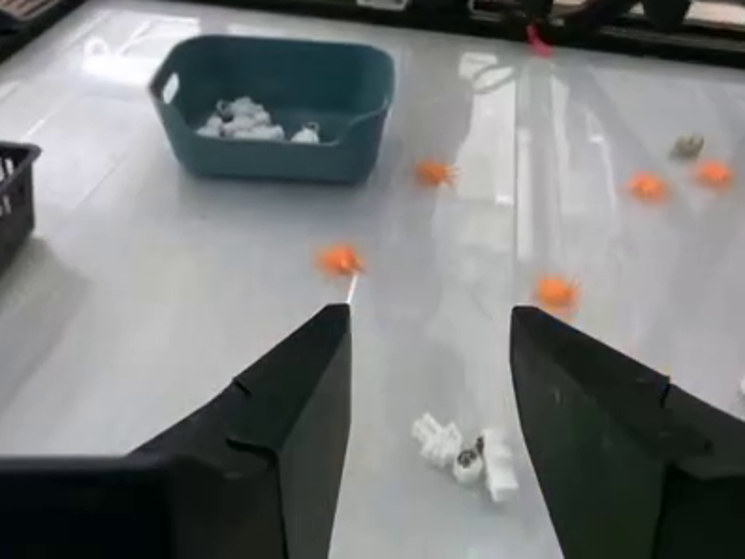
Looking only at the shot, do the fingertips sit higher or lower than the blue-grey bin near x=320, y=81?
lower
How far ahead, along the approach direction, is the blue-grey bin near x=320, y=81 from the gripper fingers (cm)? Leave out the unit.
37.2
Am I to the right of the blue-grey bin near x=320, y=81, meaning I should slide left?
yes
